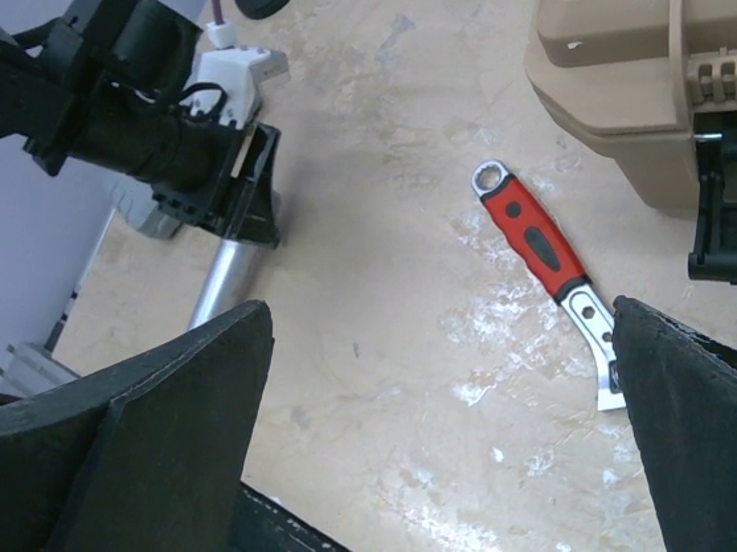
distance gripper fingertips→the wrench?
=> 29.6 cm.
